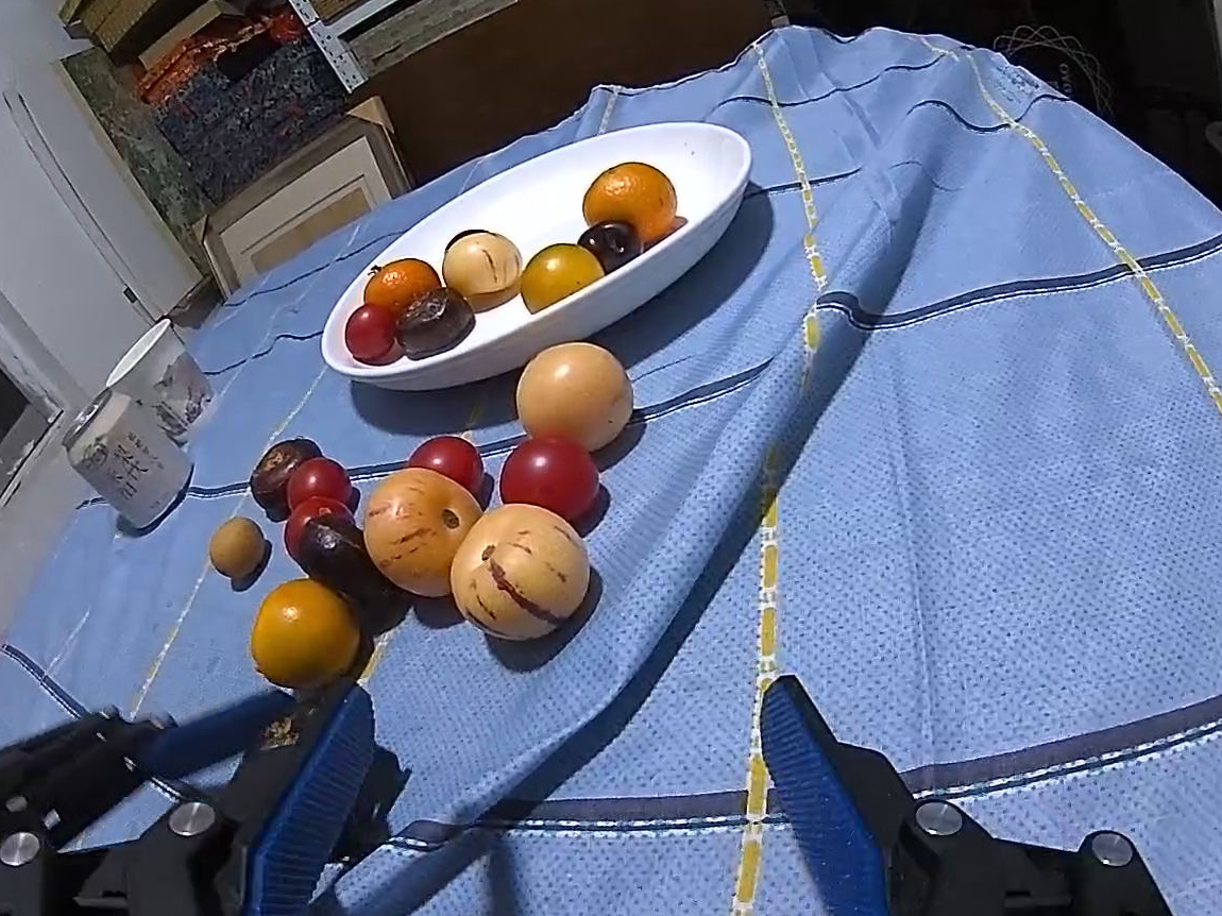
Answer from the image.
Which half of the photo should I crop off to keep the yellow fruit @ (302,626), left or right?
right

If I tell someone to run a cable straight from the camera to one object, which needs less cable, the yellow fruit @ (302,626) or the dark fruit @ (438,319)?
the yellow fruit

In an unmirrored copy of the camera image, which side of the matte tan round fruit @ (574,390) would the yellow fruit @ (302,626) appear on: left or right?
left

